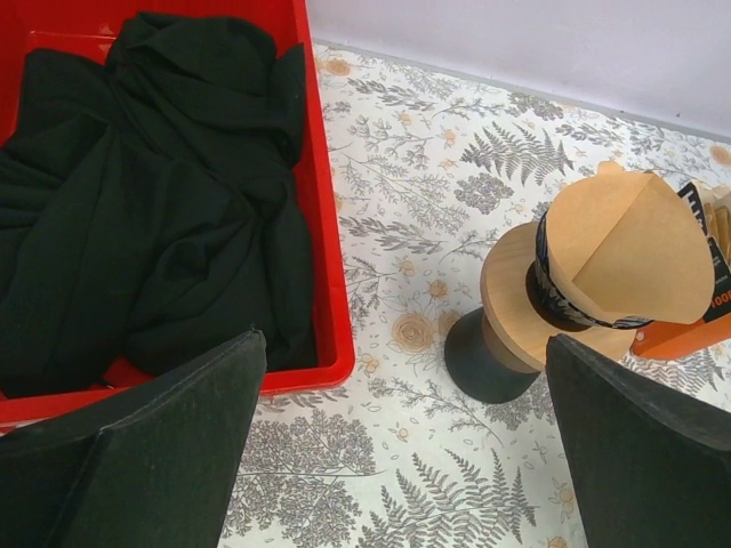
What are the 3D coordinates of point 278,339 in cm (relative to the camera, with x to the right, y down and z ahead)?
(-6.7, 5.1, 39.3)

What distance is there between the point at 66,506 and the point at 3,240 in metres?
0.355

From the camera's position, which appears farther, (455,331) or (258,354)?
(455,331)

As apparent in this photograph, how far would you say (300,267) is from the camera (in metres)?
0.410

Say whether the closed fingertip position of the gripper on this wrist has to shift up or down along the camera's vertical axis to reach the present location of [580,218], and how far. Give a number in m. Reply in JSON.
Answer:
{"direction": "up", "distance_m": 0.055}

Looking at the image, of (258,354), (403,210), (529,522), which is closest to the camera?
(258,354)

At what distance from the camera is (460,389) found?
1.449 feet

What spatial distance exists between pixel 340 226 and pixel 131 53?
239 millimetres

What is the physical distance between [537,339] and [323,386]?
0.498 feet

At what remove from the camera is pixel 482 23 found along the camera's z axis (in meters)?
0.598

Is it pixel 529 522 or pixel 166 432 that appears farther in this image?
pixel 529 522

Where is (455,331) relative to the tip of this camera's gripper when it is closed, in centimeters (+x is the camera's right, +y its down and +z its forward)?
(7.1, 3.3, 29.9)

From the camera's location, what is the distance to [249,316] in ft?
1.260

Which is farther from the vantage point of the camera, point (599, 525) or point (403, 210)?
point (403, 210)

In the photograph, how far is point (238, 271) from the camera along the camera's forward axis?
0.391 meters

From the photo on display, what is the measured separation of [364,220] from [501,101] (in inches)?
11.05

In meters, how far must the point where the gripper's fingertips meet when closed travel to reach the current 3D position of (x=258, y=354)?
0.044

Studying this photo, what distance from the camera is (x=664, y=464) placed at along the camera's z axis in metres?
0.076

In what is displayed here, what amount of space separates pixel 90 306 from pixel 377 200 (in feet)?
0.925

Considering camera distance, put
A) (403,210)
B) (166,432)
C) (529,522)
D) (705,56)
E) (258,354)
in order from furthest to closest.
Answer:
1. (705,56)
2. (403,210)
3. (529,522)
4. (258,354)
5. (166,432)

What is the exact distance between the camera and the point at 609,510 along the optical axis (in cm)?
9.8

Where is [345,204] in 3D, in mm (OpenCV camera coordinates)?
(-19, -72, 515)

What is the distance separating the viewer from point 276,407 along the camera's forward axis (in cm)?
41.0

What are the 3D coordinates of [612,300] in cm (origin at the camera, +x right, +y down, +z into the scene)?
(16.4, 1.8, 31.0)

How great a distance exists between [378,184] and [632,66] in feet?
1.318

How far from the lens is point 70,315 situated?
0.350 meters

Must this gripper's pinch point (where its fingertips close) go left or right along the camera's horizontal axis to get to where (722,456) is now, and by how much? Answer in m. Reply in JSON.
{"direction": "right", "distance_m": 0.035}
